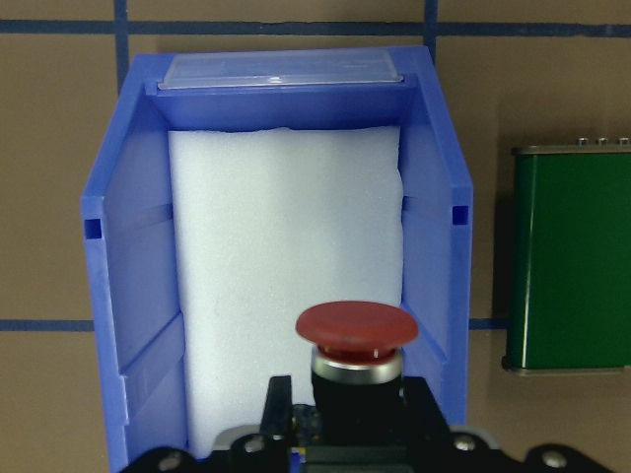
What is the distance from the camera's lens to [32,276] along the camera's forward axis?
375 millimetres

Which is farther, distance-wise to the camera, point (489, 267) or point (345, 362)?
point (489, 267)

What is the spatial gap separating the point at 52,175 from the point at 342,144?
231 mm

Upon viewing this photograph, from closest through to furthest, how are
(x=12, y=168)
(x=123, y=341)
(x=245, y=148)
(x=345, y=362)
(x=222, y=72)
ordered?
1. (x=345, y=362)
2. (x=123, y=341)
3. (x=222, y=72)
4. (x=245, y=148)
5. (x=12, y=168)

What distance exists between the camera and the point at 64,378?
0.388m

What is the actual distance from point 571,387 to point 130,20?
0.476 metres

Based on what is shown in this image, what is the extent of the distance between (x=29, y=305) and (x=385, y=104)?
329 millimetres

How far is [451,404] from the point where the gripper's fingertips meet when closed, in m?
0.116

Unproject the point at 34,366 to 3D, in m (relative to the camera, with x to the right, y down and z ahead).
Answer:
(-0.241, 0.108, 0.386)

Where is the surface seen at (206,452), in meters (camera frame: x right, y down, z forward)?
(-0.089, 0.172, 0.365)

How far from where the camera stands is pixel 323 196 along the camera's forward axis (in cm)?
34.0

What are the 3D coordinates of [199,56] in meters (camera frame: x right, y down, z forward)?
(-0.080, -0.122, 0.307)

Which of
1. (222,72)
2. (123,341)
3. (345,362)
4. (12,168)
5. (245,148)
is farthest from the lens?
(12,168)

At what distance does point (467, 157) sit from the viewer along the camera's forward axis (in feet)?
1.211

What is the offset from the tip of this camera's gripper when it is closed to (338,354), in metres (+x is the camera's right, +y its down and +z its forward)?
(-0.006, -0.022, -0.022)

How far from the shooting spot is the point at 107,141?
26.0cm

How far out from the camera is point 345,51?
0.310m

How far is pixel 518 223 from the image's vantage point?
31.5 centimetres

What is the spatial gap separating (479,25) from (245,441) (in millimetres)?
356

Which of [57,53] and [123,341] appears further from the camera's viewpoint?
[57,53]

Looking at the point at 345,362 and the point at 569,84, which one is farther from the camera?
the point at 569,84

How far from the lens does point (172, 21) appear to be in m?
0.348

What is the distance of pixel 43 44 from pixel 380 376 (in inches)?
14.39

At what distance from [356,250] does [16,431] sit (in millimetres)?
335

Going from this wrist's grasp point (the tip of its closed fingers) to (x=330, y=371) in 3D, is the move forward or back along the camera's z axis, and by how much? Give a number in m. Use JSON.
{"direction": "back", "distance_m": 0.025}

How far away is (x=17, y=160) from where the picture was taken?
360 millimetres

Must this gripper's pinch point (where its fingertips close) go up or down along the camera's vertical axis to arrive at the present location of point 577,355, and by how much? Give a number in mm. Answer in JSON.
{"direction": "down", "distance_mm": 26}
